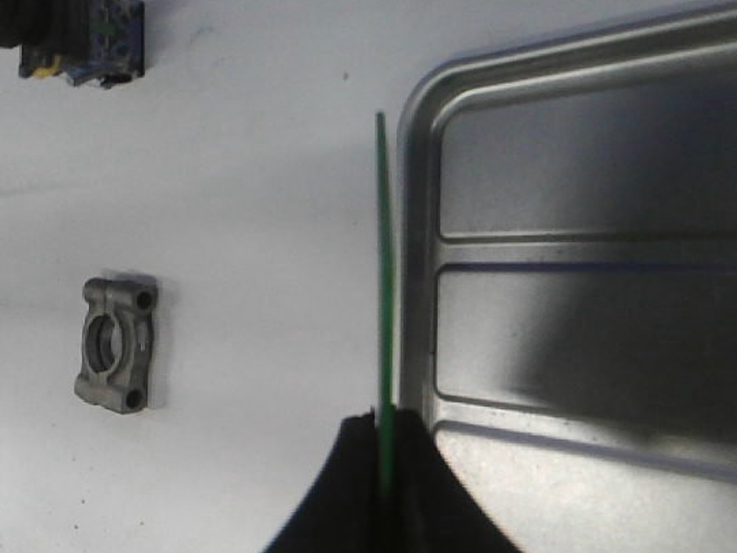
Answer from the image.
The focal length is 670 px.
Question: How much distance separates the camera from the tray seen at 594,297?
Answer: The camera is 16.4 centimeters from the tray seen at 594,297.

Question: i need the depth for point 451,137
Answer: Close to 19.1 centimeters.

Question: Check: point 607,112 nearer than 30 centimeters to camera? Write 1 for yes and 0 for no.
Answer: 1

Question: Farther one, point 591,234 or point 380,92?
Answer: Point 380,92.

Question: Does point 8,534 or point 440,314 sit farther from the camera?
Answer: Point 8,534.

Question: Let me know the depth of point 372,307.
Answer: Its depth is about 20.9 centimeters.

